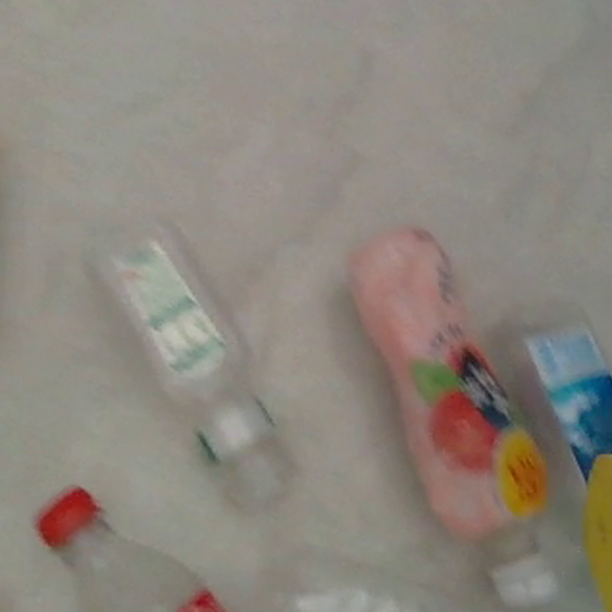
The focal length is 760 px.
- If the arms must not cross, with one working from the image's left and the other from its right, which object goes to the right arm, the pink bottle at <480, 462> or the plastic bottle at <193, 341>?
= the pink bottle
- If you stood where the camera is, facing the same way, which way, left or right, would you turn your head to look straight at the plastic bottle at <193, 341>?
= left
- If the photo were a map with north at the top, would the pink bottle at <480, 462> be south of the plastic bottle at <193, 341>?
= yes
